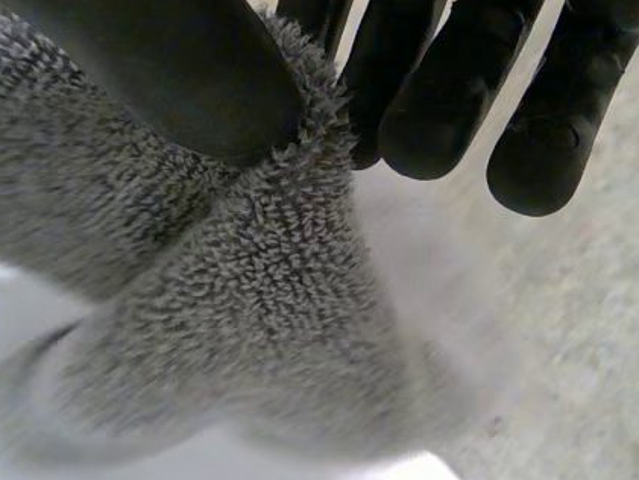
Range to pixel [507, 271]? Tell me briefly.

The depth is 61.5 centimeters.

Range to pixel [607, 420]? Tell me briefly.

The depth is 56.4 centimeters.

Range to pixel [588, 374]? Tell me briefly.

The depth is 57.4 centimeters.

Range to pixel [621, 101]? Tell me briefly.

The depth is 55.2 centimeters.

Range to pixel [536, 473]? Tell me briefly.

The depth is 60.2 centimeters.

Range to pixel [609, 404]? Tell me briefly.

The depth is 56.3 centimeters.

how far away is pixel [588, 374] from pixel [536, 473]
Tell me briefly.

Roughly 11.6 centimeters.

